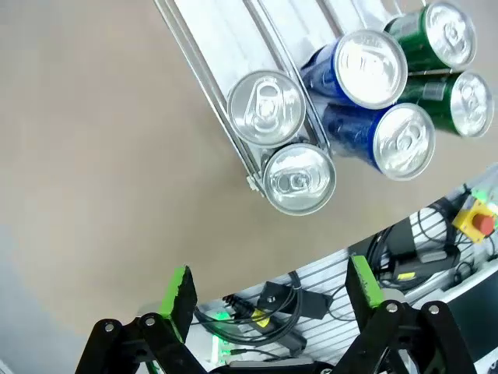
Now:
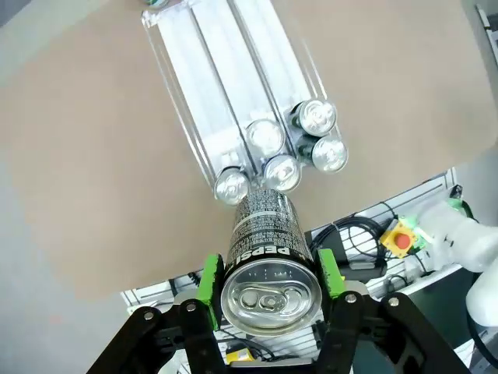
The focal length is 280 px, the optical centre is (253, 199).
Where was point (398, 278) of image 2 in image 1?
[464, 265]
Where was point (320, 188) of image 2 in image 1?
hidden
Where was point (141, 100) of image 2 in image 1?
[117, 40]
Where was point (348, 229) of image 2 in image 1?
[418, 211]
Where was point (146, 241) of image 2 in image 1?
[147, 258]
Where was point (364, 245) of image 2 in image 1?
[433, 229]
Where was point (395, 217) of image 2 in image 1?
[468, 192]
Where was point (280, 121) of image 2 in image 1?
hidden
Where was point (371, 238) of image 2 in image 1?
[441, 220]
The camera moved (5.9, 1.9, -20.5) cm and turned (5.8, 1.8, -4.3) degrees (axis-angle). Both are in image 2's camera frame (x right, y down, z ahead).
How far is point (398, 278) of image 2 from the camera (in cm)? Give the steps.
Match in image 1: (464, 265)
Lens distortion: too large to triangulate
Depth ~ 74.3 cm
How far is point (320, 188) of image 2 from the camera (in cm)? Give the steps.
Match in image 1: hidden, so can't triangulate
Depth ~ 53.2 cm
